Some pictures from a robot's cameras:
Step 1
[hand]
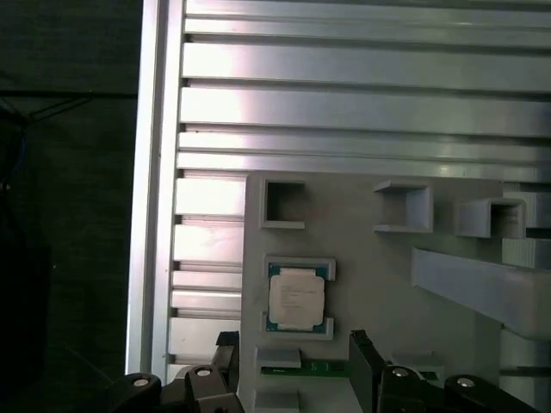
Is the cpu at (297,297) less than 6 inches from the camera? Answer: No
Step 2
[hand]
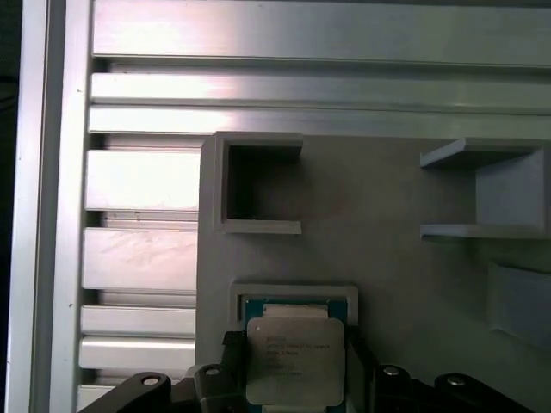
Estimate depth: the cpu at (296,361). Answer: About 5.7 inches
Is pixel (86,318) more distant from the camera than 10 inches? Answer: No
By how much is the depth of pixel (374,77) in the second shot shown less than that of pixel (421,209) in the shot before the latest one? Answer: 3.2 inches
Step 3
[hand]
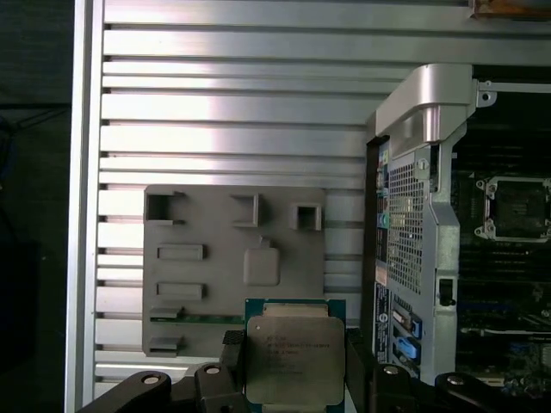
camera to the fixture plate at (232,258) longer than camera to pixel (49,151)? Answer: No
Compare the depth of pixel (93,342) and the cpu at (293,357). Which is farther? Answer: Pixel (93,342)
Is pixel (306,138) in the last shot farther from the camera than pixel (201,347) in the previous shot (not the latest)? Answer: Yes
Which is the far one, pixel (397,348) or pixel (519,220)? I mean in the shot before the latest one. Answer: Pixel (397,348)
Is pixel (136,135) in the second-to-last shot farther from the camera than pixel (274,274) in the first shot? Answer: No
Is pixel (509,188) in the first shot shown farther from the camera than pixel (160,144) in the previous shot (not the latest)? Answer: Yes
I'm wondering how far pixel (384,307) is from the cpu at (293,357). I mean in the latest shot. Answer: About 11.2 inches
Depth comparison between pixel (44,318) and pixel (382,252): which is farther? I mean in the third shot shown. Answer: Pixel (44,318)
